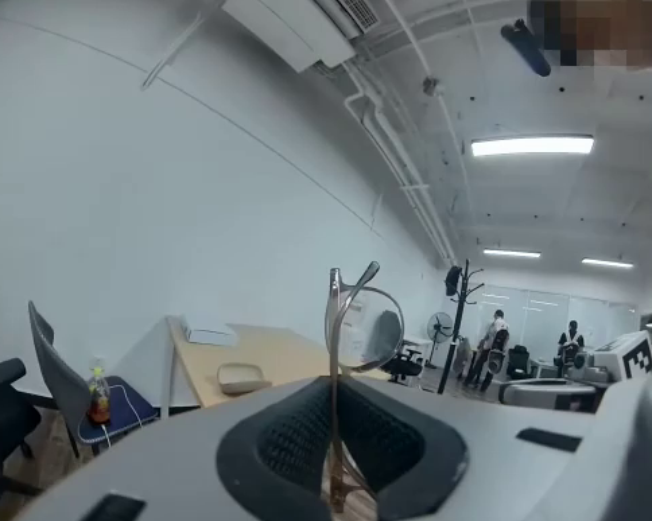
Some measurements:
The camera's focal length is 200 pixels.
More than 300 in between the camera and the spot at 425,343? No.
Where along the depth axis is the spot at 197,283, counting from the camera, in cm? 119.8 cm.
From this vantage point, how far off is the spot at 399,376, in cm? 257.0 cm.
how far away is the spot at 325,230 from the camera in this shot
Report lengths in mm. 2039 mm.
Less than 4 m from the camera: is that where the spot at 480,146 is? Yes.
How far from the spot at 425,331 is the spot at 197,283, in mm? 5195 mm.
